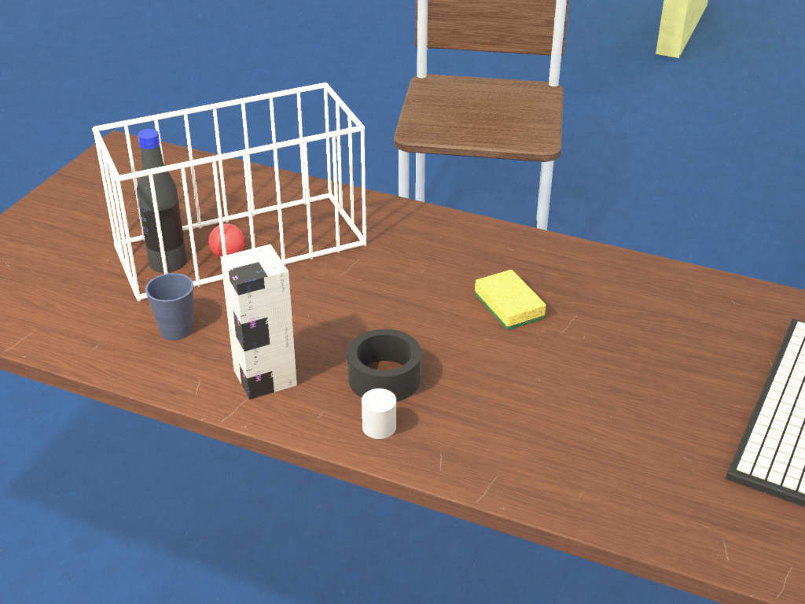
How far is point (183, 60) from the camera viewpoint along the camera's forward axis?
433.3 cm

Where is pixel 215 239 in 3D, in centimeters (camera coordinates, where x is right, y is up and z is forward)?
(-29.6, 9.9, 173.4)

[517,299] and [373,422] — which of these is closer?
[373,422]

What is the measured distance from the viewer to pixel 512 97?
308.2 cm

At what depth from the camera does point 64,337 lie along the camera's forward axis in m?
1.608

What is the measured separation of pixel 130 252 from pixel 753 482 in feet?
3.034

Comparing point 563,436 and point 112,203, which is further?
point 112,203

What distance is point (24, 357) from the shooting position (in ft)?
5.158

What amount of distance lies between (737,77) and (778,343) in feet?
9.441

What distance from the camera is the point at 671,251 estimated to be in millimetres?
3290

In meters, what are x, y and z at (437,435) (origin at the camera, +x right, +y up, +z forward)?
(0.046, -0.176, 1.449)

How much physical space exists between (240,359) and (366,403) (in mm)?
192

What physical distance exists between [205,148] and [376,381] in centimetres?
247.1

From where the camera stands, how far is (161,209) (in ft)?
5.473

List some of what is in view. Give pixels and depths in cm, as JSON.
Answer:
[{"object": "cup", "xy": [171, 304], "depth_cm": 155.4}]

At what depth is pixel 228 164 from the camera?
6.583 ft

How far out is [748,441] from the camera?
1.421m

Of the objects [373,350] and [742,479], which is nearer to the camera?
[742,479]
